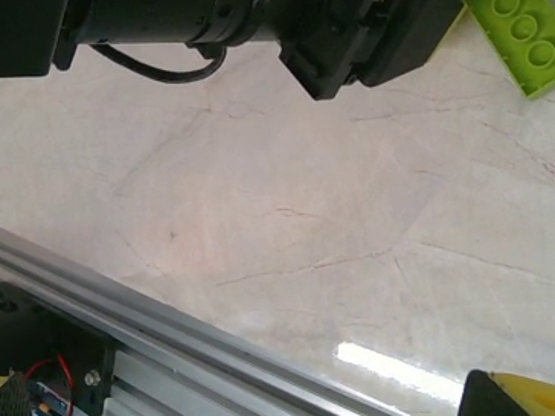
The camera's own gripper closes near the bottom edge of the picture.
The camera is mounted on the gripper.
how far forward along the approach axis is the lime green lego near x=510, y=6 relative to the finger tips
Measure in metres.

0.230m

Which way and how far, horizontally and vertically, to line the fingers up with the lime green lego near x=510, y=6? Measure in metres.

right by 0.132m / up by 0.020m

